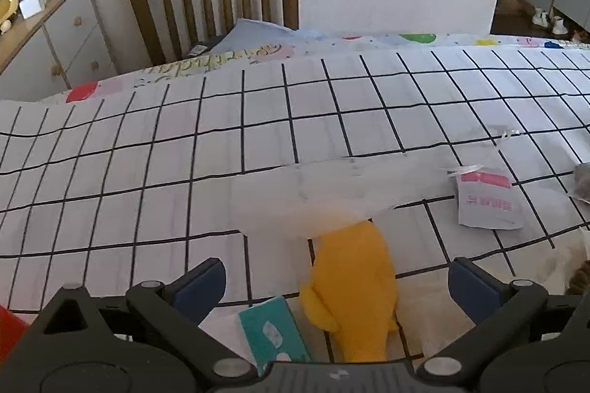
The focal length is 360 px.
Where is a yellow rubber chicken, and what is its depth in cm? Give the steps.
Location: (350, 296)
Endpoints: (300, 292), (396, 291)
Apparent span = √((396 − 300)² + (292 − 291)²) = 96 px
Physical span ≈ 4.7 cm
Distance from the camera = focal length × physical span / apparent span = 360 × 4.7 / 96 = 17.6 cm
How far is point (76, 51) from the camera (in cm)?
65.0
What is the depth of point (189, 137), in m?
0.270
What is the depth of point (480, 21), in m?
1.149
